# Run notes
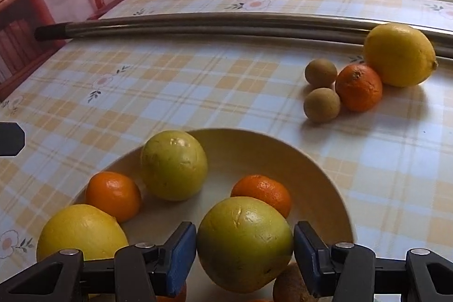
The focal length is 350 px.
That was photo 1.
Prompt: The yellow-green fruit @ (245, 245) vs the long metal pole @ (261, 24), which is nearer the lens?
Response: yellow-green fruit

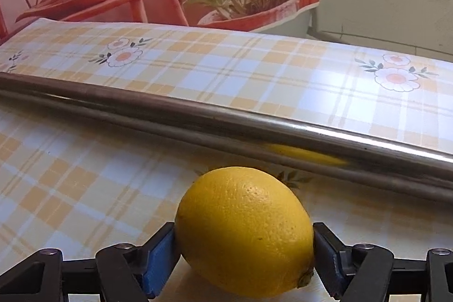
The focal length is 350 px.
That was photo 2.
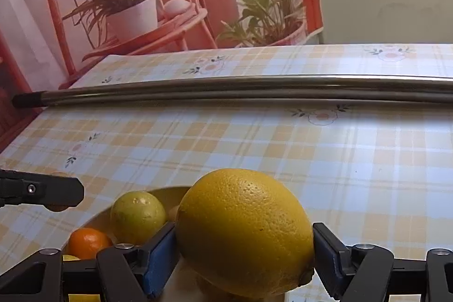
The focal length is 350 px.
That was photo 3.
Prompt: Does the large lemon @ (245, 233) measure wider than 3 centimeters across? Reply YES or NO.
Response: YES

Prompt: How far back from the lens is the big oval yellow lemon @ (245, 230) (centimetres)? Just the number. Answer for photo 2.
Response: 11.0

